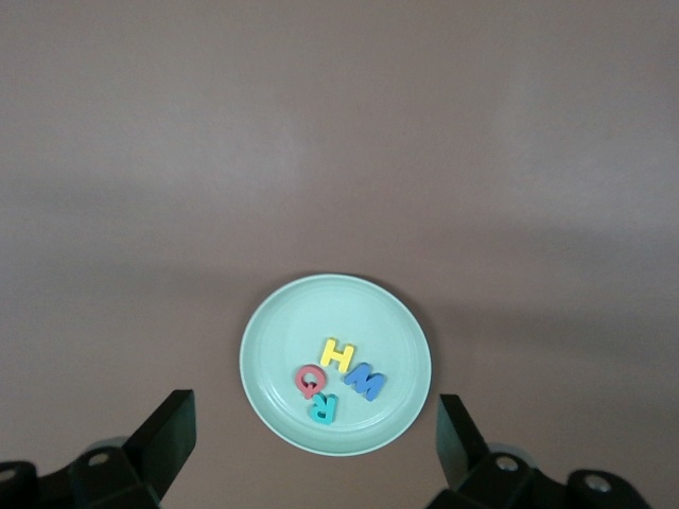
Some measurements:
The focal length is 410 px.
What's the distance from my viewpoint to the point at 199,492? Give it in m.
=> 0.498 m
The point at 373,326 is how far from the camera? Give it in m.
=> 0.439 m
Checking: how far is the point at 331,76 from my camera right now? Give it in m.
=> 0.407 m
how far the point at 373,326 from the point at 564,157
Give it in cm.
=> 25.3 cm
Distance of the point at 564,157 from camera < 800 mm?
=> yes
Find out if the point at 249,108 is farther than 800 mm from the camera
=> no
